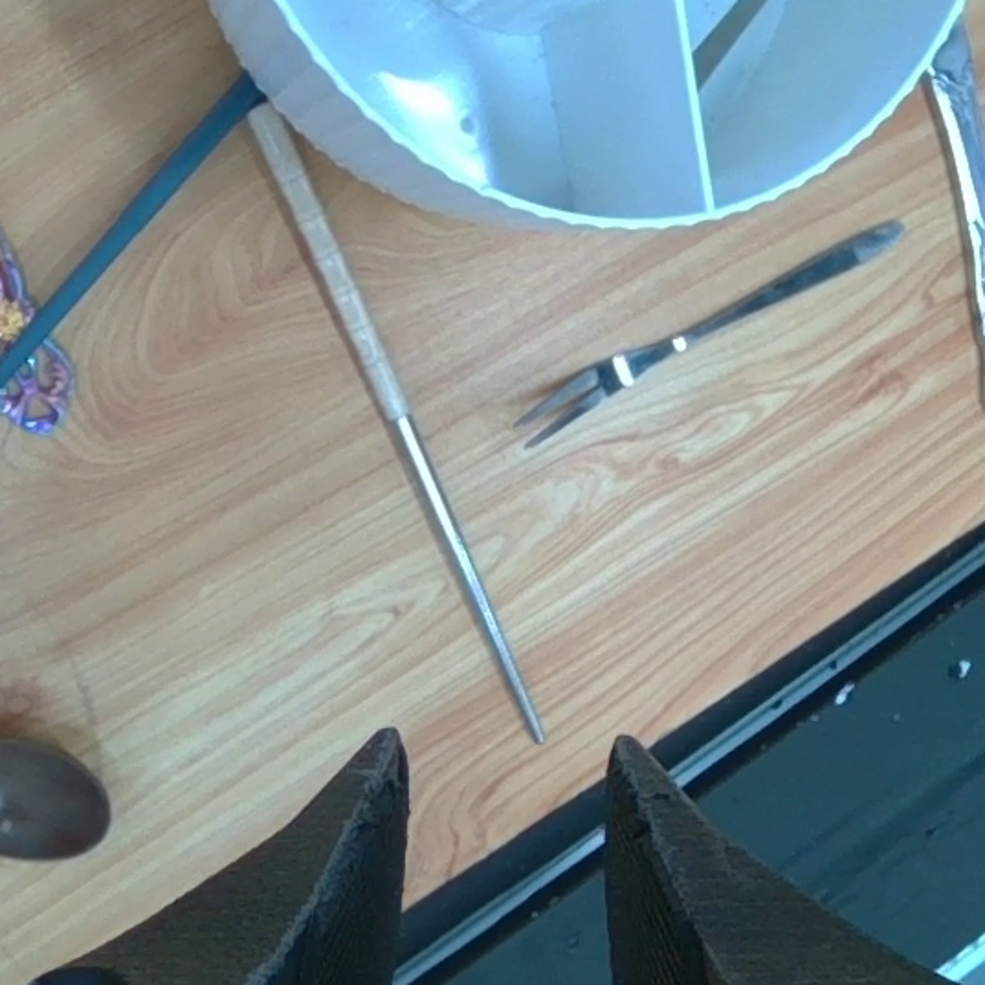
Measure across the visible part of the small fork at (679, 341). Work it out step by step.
Physical size ≈ 12.2 cm
Opposite edges: (526, 427), (896, 221)
Size in the image = √((896 - 526)² + (427 - 221)²) = 423 px
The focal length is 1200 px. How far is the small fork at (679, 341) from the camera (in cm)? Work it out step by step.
Depth = focal length · physical size / size in the image = 1200 · 12.2 / 423 = 34.6 cm
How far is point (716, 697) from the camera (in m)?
0.366
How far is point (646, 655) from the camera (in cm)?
35.4
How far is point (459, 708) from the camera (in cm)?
34.1
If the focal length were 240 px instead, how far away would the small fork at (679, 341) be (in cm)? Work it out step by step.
Depth = focal length · physical size / size in the image = 240 · 12.2 / 423 = 6.9 cm
